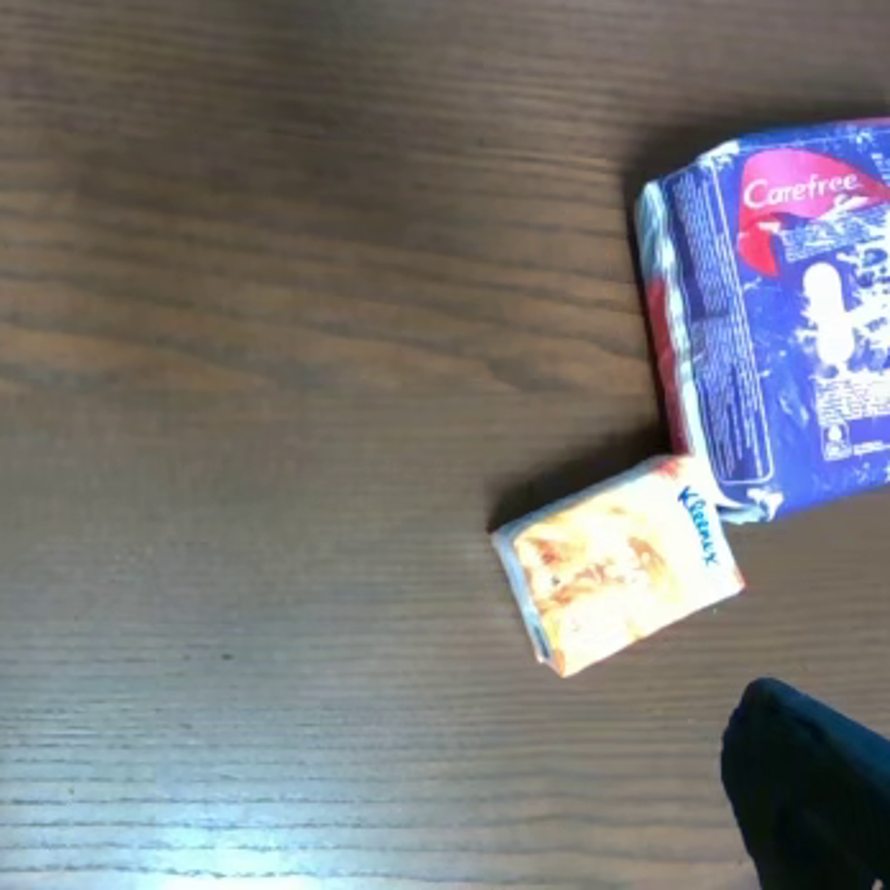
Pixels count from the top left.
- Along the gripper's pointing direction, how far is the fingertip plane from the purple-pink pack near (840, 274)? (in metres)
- 0.196 metres along the approach axis.
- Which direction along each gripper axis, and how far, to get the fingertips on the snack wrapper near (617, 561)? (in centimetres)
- Move 10.0 centimetres to the right, 9.2 centimetres down and 16.5 centimetres forward.
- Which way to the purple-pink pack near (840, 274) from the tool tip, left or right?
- right
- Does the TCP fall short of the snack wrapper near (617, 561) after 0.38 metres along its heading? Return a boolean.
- False
